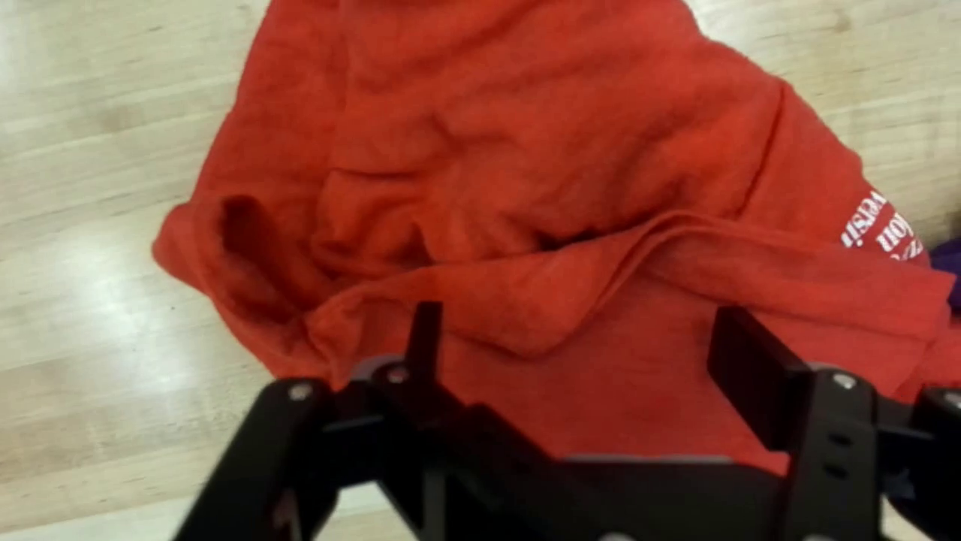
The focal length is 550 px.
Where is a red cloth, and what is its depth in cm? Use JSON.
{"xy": [531, 162], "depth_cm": 15.9}
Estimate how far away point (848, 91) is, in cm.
19.9
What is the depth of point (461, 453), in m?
0.086
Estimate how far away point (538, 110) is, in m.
0.155
